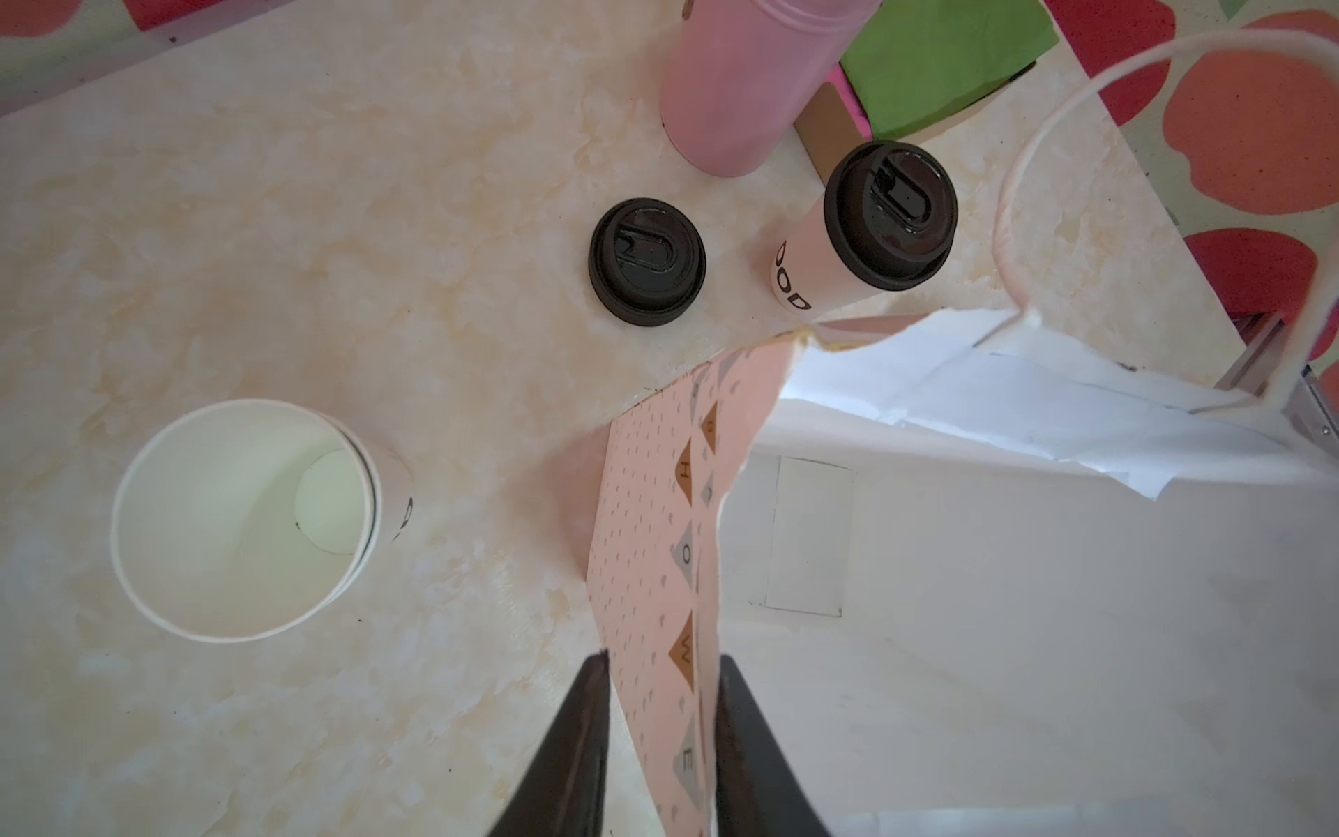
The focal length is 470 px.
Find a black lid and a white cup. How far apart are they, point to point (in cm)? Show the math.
Black lid: pixel (648, 257), depth: about 34.2 cm
White cup: pixel (258, 503), depth: about 24.7 cm
Offset across the image: about 25.3 cm
Depth offset = 34.2 - 24.7 = 9.5 cm
Total distance = sqrt(offset across the image^2 + depth offset^2) = sqrt(25.3^2 + 9.5^2) = 27.0 cm
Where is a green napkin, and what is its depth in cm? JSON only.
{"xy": [932, 54], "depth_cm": 40.6}
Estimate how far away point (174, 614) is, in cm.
18.1
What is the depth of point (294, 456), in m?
0.26
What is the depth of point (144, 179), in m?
0.30
